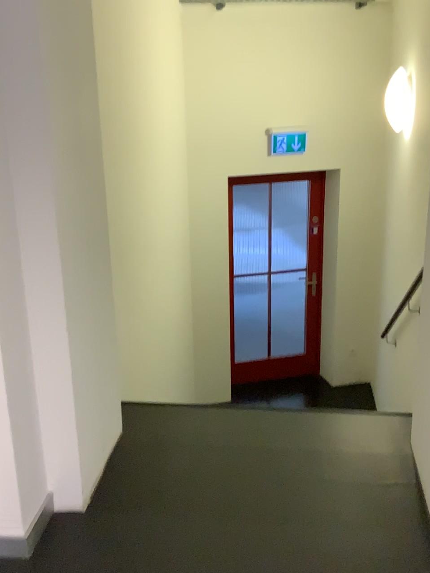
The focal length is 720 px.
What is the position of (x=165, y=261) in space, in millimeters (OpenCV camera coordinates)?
(-292, -143, 4196)

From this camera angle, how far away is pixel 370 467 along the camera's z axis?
2.81 metres

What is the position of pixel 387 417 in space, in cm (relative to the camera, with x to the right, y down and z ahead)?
(79, 59, 326)

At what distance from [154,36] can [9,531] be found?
9.31 ft

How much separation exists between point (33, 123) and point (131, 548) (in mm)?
1415

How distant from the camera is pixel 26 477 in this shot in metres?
2.39

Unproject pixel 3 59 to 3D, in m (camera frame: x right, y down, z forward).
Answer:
(-0.62, -0.67, 2.11)

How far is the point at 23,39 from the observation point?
2.15 meters

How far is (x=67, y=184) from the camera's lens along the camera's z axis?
240 cm

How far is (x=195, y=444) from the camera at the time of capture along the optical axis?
303 centimetres

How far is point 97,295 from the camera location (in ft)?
8.72

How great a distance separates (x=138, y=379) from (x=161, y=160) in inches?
50.6

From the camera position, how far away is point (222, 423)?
127 inches

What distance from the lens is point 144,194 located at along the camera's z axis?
163 inches

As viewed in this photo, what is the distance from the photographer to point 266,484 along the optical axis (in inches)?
107
